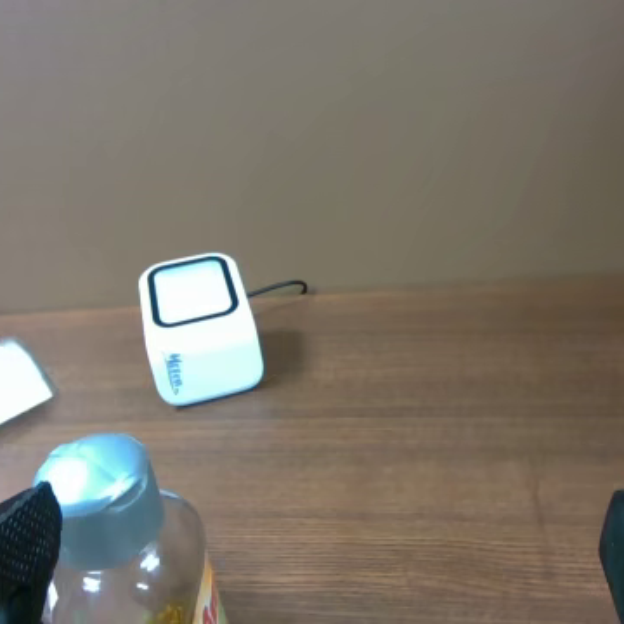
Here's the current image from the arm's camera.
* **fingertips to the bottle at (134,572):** 0.09m
